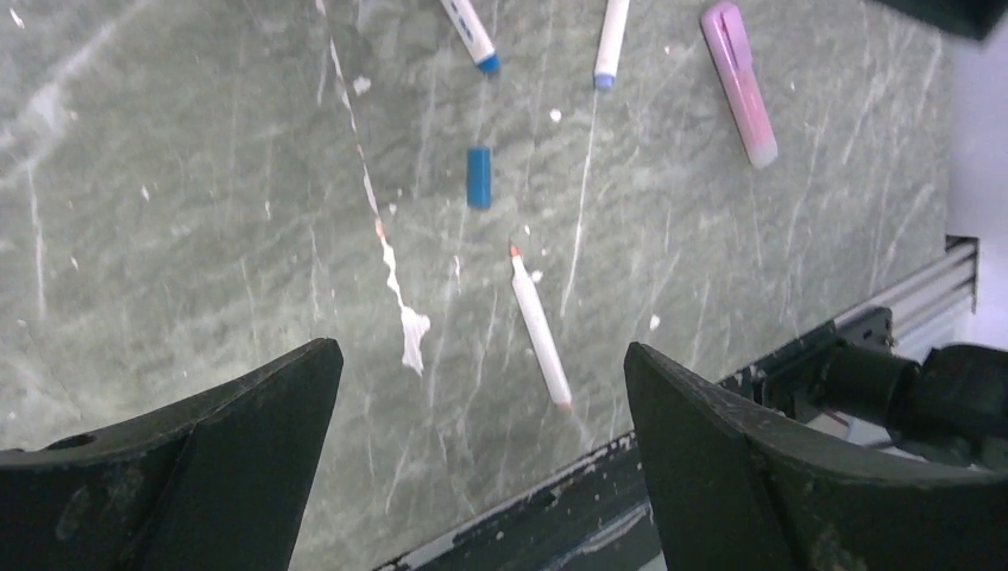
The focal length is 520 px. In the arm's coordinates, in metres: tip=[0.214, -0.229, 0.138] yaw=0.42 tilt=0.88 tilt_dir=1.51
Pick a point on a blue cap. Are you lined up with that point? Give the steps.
Blue cap: at (477, 157)
Where the gripper would land if it went straight down: (366, 291)
Error right in the picture ≈ 0.059 m
Error up in the picture ≈ 0.070 m
Picture right, in the arm's axes = (cos(yaw), sin(yaw)) = (cos(0.42), sin(0.42)) = (0.913, 0.408)
Picture up, in the arm's axes = (-sin(yaw), cos(yaw)) = (-0.408, 0.913)
Move = error right × picture right + error up × picture up = 0.059 × (0.913, 0.408) + 0.070 × (-0.408, 0.913) = (0.025, 0.088) m
Target = tip + move = (0.214, -0.229) + (0.025, 0.088) = (0.239, -0.141) m
Length of the move = √(0.025² + 0.088²) = 0.091 m
Lined up (within 0.02 m)? 0.091 ≥ 0.02, so no
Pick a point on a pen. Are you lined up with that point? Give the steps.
Pen: at (530, 306)
Where the gripper would land if it went straight down: (366, 291)
Error right in the picture ≈ 0.096 m
Error up in the picture ≈ -0.013 m
Picture right, in the arm's axes = (cos(yaw), sin(yaw)) = (cos(0.42), sin(0.42)) = (0.913, 0.408)
Picture up, in the arm's axes = (-sin(yaw), cos(yaw)) = (-0.408, 0.913)
Move = error right × picture right + error up × picture up = 0.096 × (0.913, 0.408) + (-0.013) × (-0.408, 0.913) = (0.093, 0.027) m
Target = tip + move = (0.214, -0.229) + (0.093, 0.027) = (0.307, -0.202) m
Length of the move = √(0.093² + 0.027²) = 0.097 m
Lined up (within 0.02 m)? 0.097 ≥ 0.02, so no
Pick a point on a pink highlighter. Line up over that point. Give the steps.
Pink highlighter: at (723, 26)
Where the gripper would land if it went straight down: (366, 291)
Error right in the picture ≈ 0.229 m
Error up in the picture ≈ 0.164 m
Picture right, in the arm's axes = (cos(yaw), sin(yaw)) = (cos(0.42), sin(0.42)) = (0.913, 0.408)
Picture up, in the arm's axes = (-sin(yaw), cos(yaw)) = (-0.408, 0.913)
Move = error right × picture right + error up × picture up = 0.229 × (0.913, 0.408) + 0.164 × (-0.408, 0.913) = (0.142, 0.243) m
Target = tip + move = (0.214, -0.229) + (0.142, 0.243) = (0.356, 0.014) m
Length of the move = √(0.142² + 0.243²) = 0.281 m
Lined up before the move (within 0.02 m)? 0.281 ≥ 0.02, so no
